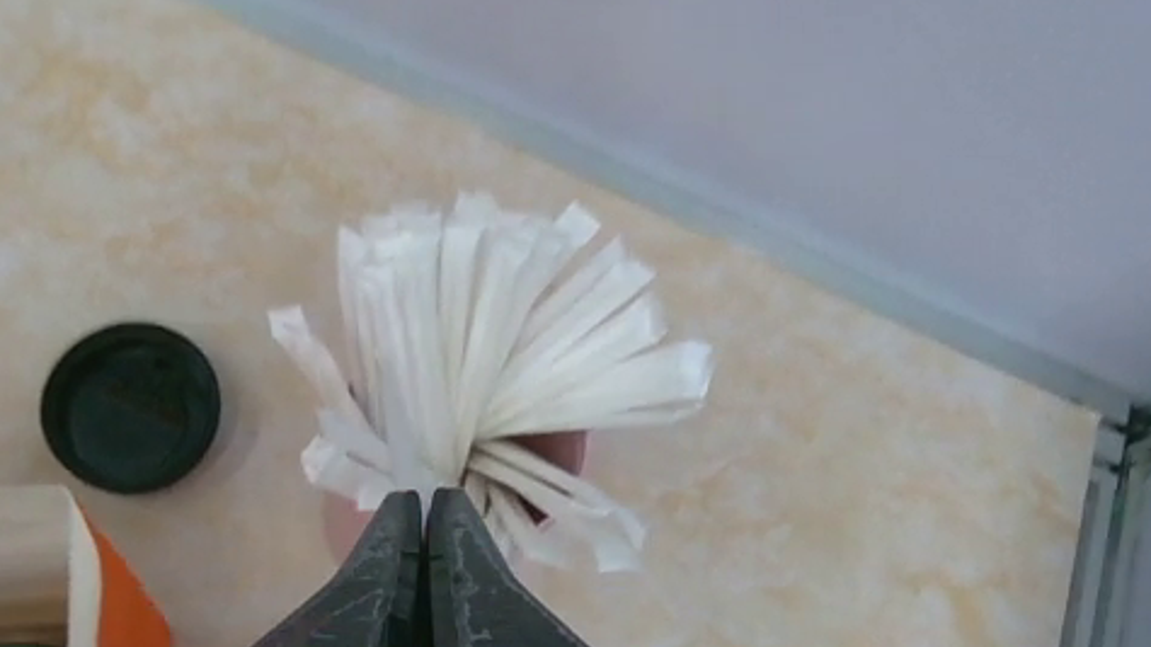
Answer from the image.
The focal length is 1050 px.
The black lid at [132, 396] width (inches)? Roughly is fine. Reply in plain English.
=> My estimate is 4 inches.
